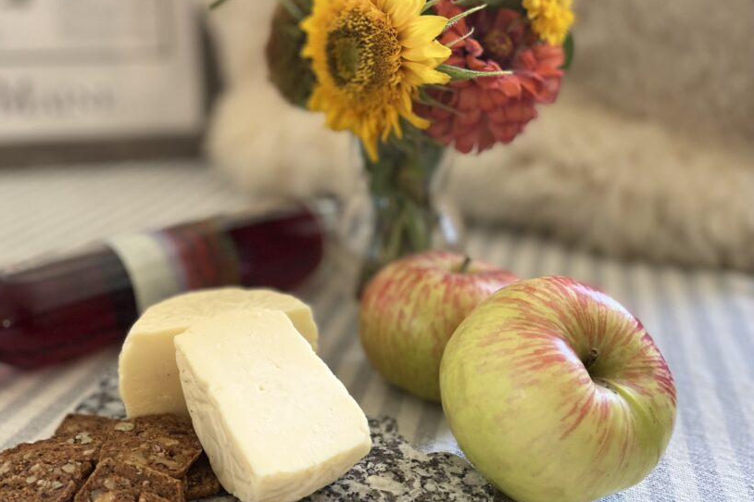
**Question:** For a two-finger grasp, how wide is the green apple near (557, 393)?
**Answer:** 0.078 metres

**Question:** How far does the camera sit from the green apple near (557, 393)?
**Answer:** 0.341 metres

